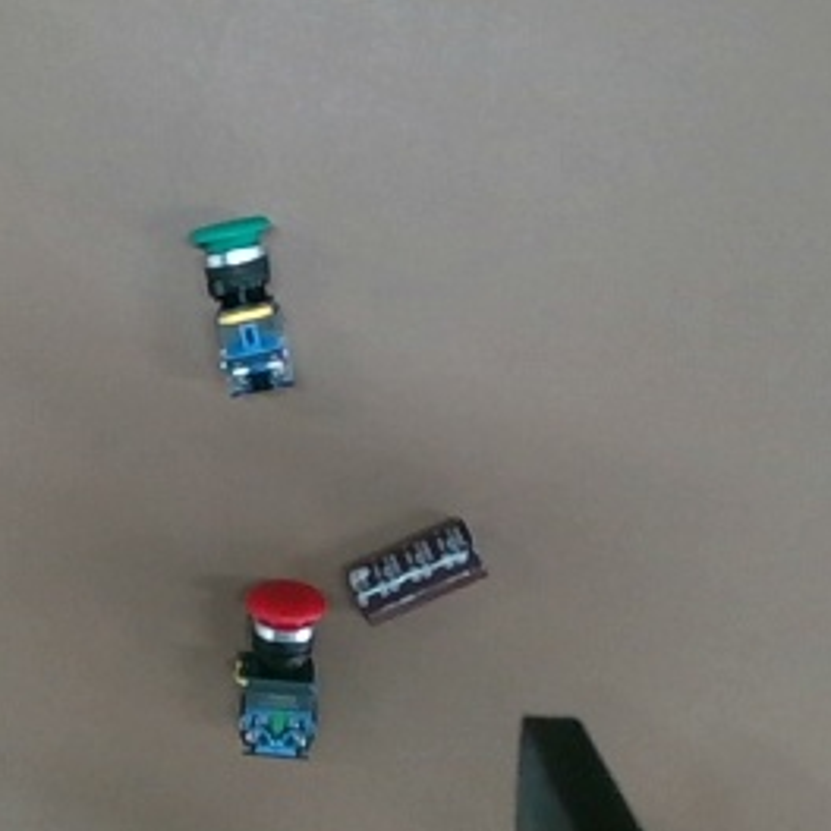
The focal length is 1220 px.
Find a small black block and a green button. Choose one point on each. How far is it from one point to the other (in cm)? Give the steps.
Small black block: pixel (420, 565), depth ≈ 56.6 cm
Green button: pixel (240, 303), depth ≈ 55.0 cm
Offset in the image plane ≈ 14.7 cm
Depth offset = 56.6 - 55.0 = 1.6 cm
Distance = √(offset in the image plane² + depth offset²) = √(14.7² + 1.6²) = 14.8 cm
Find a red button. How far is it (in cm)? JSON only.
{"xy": [278, 659], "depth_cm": 57.0}
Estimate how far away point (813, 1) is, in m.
0.555
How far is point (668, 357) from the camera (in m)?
0.576
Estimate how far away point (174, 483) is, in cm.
59.1
